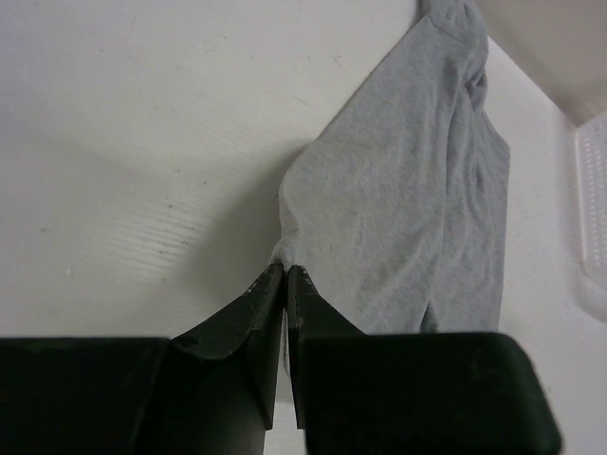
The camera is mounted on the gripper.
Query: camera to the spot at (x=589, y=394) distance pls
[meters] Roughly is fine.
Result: 0.51 m
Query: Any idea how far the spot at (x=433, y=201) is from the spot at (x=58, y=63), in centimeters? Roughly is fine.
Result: 33 cm
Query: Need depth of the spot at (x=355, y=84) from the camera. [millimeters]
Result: 339 mm
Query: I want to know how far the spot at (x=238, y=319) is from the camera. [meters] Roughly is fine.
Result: 0.09 m
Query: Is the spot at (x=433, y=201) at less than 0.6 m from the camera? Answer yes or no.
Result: yes
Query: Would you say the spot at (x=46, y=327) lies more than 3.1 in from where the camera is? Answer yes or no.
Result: yes
